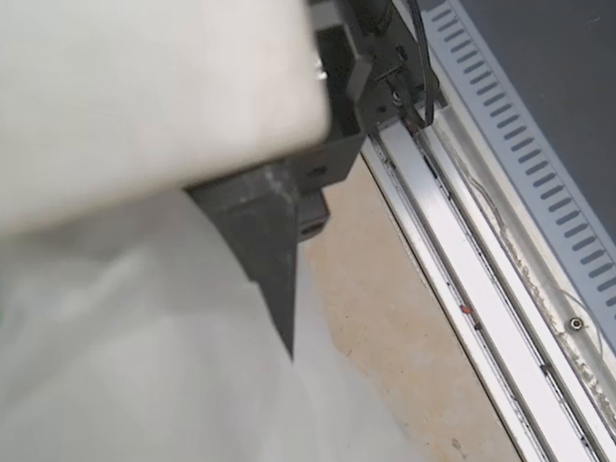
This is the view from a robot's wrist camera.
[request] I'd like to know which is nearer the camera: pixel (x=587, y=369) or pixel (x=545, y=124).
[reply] Pixel (x=587, y=369)
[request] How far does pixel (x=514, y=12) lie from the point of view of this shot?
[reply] 50.8 cm
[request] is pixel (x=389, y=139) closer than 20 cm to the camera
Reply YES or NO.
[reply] NO
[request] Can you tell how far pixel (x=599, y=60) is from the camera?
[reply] 47.9 cm
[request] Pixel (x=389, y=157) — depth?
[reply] 48.8 cm
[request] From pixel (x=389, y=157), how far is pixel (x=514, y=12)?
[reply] 15.2 cm
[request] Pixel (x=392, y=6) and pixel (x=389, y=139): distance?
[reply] 10.7 cm
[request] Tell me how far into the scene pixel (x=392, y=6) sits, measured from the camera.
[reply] 51.7 cm
